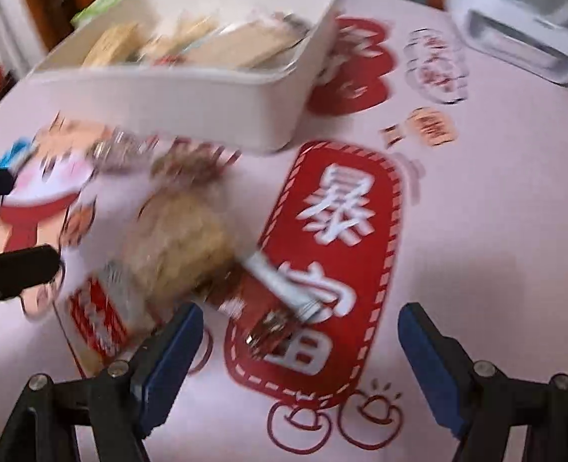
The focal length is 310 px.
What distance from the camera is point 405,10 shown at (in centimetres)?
41.3

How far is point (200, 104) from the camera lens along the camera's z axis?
209 millimetres

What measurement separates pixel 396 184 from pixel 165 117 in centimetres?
20.2

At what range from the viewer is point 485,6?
275 mm

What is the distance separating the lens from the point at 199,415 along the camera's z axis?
0.16 m

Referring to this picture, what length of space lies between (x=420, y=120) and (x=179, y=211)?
0.24m

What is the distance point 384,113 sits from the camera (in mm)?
274

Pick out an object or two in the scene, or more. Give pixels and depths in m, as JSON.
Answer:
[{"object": "cookie packet", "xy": [99, 320], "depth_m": 0.175}, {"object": "pale snack bag", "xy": [184, 245], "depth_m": 0.183}, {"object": "pink tablecloth", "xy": [525, 229], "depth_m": 0.209}]

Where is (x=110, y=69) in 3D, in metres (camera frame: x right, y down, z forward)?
(-0.143, -0.128, 0.193)

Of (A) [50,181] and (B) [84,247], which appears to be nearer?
(B) [84,247]

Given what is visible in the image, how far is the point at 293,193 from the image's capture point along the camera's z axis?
233 millimetres

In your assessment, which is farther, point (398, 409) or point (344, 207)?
point (344, 207)

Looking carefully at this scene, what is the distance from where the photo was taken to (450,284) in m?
0.19

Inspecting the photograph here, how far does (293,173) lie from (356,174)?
0.05 metres

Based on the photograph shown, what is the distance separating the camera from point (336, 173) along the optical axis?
24.1 centimetres

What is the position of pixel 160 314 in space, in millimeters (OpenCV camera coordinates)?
(-83, 55, 187)

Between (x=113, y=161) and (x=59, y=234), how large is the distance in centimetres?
8.5

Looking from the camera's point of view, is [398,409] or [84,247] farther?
[84,247]
